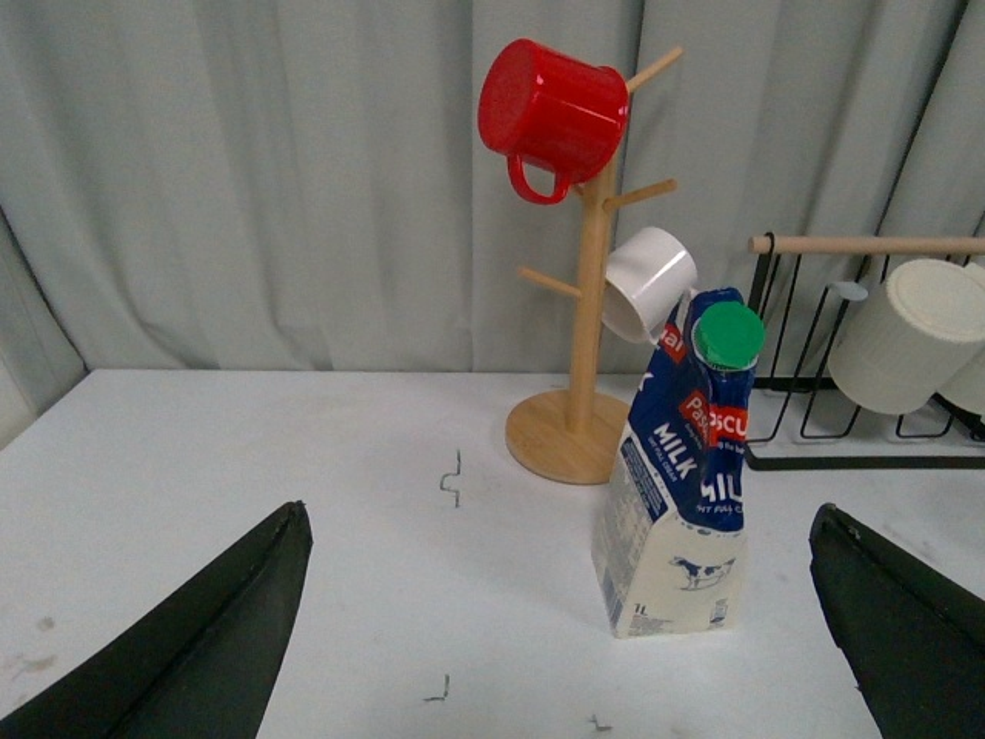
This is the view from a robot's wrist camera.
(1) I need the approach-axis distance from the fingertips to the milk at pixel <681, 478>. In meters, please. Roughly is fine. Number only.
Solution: 0.18
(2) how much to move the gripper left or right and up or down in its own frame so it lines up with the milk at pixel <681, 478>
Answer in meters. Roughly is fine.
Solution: right: 0.09, down: 0.14
